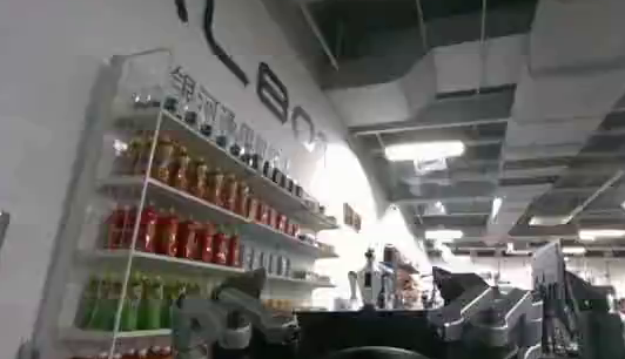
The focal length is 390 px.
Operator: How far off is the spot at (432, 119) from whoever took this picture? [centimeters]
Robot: 338.1 centimeters
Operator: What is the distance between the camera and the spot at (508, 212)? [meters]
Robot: 4.562 meters
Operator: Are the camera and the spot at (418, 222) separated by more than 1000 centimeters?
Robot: No
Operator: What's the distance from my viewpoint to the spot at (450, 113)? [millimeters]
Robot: 3350 millimeters
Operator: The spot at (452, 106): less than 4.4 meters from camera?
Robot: Yes
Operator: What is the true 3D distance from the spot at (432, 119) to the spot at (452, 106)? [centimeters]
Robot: 20.5 centimeters
